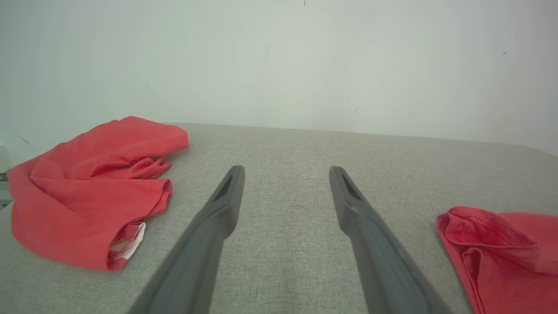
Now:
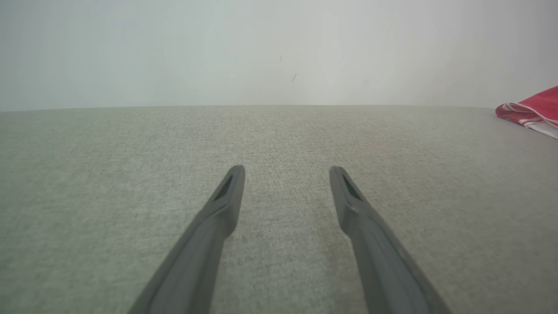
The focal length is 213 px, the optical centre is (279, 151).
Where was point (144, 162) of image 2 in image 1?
[294, 158]
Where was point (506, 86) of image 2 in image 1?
out of view
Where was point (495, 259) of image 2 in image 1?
[444, 212]
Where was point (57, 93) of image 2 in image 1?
[206, 112]
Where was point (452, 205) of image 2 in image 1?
[434, 193]
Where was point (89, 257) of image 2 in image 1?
[292, 185]
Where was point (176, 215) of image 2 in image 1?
[315, 178]
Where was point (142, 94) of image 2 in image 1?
[254, 116]
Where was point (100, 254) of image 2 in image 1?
[295, 185]
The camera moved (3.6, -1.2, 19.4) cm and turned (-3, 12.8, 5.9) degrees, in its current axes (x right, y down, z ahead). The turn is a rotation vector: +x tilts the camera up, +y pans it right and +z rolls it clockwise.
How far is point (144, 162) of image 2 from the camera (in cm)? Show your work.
Match in image 1: (294, 158)
Lens distortion: small
Without the rotation = (294, 158) rotated by (3, -12.8, -5.9) degrees = (246, 148)
Shift in x = 246 - 144 = 102 px
Pixels from centre = 246 - 279 = -33 px
Depth = (focal length * move right - pixels from centre * move ahead) / shift = (213 * 3.6 - (-33) * 19.4) / 102 = (766.8 - (-640.2)) / 102 = 1407 / 102 = 13.8 cm
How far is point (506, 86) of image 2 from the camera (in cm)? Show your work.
Match in image 1: out of view, so can't triangulate
Estimated depth ~ 65.5 cm
